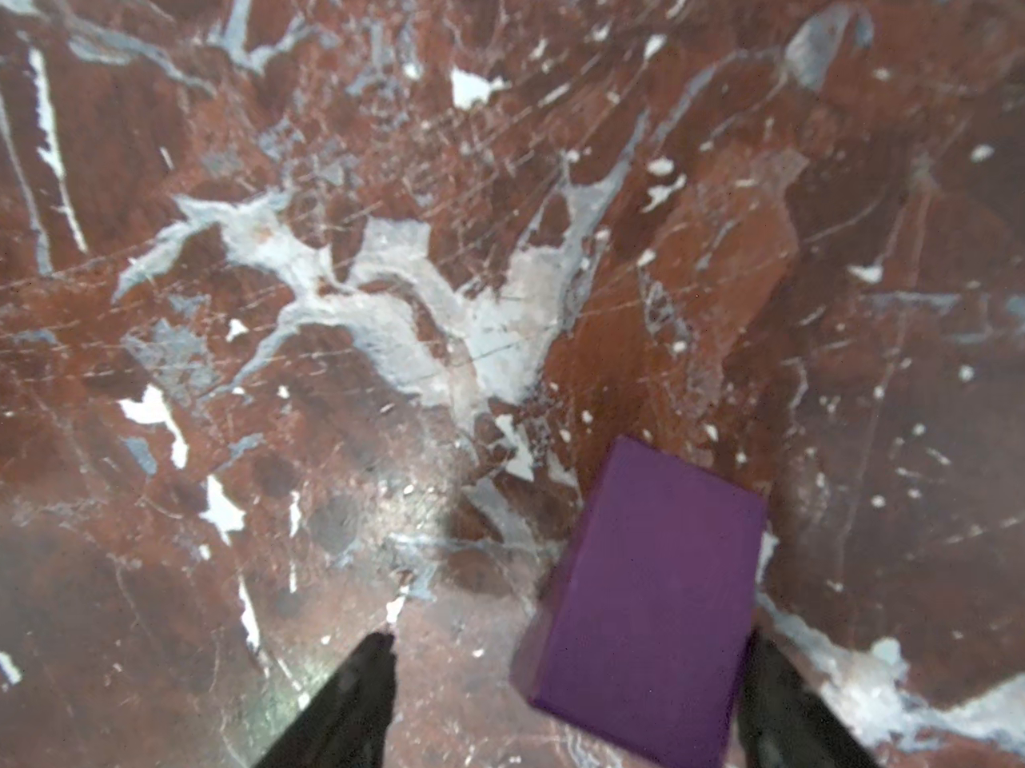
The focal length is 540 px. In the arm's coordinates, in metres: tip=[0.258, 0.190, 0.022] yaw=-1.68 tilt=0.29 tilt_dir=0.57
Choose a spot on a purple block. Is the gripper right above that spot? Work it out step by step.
Purple block: at (628, 661)
Spot straight below the gripper: (554, 643)
Gap right in the image ≈ 0.013 m
Gap up in the image ≈ 0.010 m (as if seen from straight overhead; perspective puts the point's pixel below the landing spot)
Image right, in the arm's axes = (cos(yaw), sin(yaw)) = (cos(-1.68), sin(-1.68)) = (-0.109, -0.994)
Image up, in the arm's axes = (-sin(yaw), cos(yaw)) = (0.994, -0.109)
Move = gap right · image right + gap up · image up = 0.013 · (-0.109, -0.994) + 0.010 · (0.994, -0.109) = (0.009, -0.014) m
Target = tip + move = (0.258, 0.190) + (0.009, -0.014) = (0.267, 0.176) m
Length of the move = √(0.009² + (-0.014)²) = 0.017 m
Lined up (within 0.02 m)? 0.017 < 0.02, so yes
